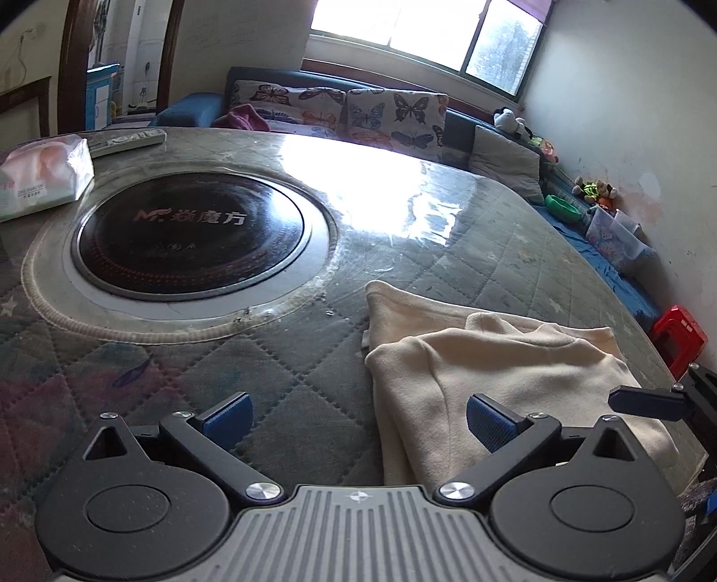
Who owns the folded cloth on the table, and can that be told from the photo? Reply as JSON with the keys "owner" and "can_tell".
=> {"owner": null, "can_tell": false}
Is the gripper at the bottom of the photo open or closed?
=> The gripper is open, with its two fingers held apart.
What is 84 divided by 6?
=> 84 divided by 6 is 14.
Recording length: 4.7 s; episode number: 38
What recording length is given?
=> The recording length given is 4.7 s.
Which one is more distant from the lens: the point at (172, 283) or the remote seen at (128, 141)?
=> The remote seen at (128, 141).
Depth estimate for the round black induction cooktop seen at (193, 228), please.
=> 26.2 centimeters.
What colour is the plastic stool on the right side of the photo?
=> The plastic stool is red.
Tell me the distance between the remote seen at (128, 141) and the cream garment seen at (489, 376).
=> 54.0 centimeters.
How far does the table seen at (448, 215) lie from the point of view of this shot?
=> 42.2 centimeters.
